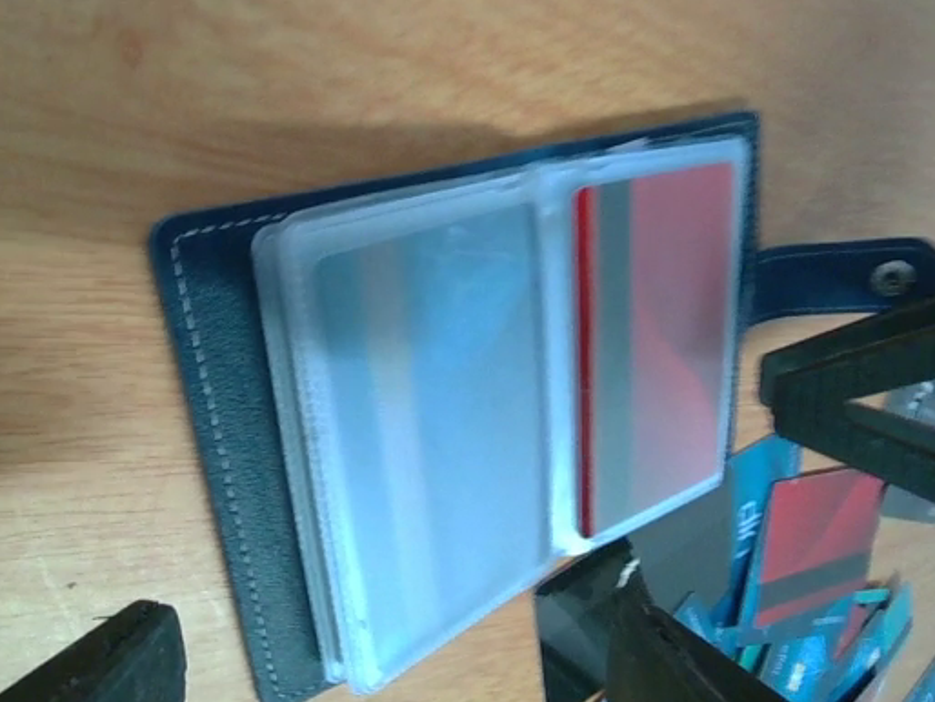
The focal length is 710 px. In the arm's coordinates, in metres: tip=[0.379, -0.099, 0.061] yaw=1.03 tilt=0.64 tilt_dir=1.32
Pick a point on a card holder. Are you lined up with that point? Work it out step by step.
Card holder: pixel (201, 250)
Spot straight below the gripper: (249, 512)
Error right in the picture ≈ -0.006 m
Error up in the picture ≈ 0.048 m
Picture right, in the arm's axes = (cos(yaw), sin(yaw)) = (cos(1.03), sin(1.03)) = (0.515, 0.857)
Picture up, in the arm's axes = (-sin(yaw), cos(yaw)) = (-0.857, 0.515)
Move = error right × picture right + error up × picture up = -0.006 × (0.515, 0.857) + 0.048 × (-0.857, 0.515) = (-0.044, 0.020) m
Goal = tip + move = (0.379, -0.099) + (-0.044, 0.020) = (0.335, -0.079) m
Length of the move = √((-0.044)² + 0.020²) = 0.048 m
Lined up (within 0.02 m)? 0.048 ≥ 0.02, so no
